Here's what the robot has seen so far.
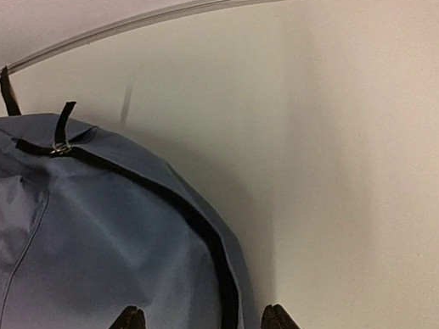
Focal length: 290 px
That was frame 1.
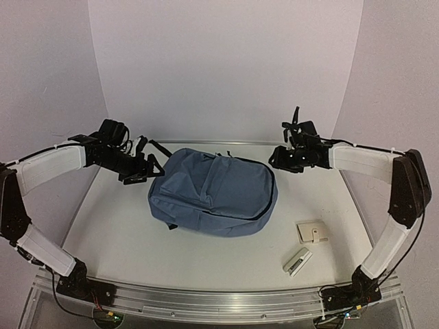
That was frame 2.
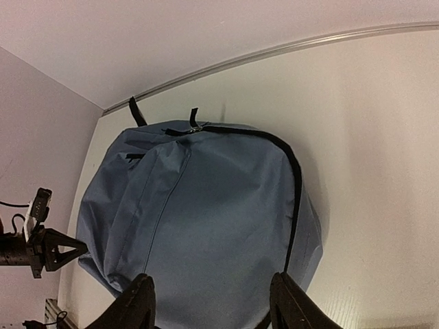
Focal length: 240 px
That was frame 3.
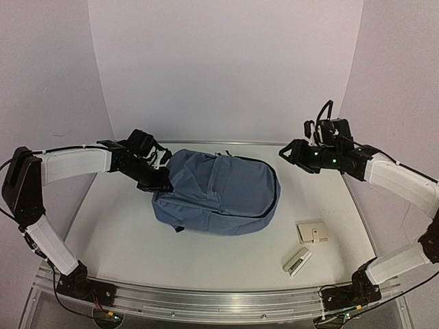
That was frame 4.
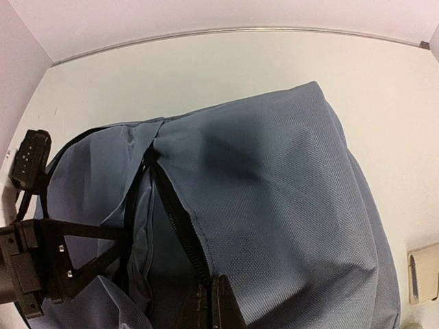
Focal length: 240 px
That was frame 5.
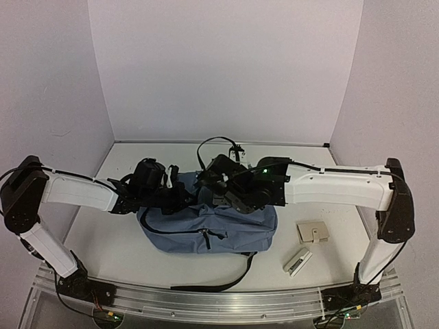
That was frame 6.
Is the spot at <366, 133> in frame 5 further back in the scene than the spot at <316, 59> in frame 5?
Nope.
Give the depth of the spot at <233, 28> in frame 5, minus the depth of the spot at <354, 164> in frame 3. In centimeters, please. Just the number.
20.9
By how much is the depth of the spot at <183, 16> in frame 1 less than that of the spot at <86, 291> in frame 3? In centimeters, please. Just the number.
16.0
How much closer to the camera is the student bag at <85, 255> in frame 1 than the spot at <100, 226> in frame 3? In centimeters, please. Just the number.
17.5
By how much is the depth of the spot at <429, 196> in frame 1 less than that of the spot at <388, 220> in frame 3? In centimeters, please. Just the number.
3.2
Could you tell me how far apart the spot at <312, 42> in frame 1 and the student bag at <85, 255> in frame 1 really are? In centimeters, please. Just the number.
29.1
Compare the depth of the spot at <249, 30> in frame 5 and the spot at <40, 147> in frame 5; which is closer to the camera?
spot at <40, 147> in frame 5
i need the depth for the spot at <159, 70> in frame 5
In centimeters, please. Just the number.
45.3
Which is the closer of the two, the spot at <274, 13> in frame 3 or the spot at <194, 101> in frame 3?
spot at <274, 13> in frame 3
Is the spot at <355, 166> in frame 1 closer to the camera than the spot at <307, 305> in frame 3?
Nope.
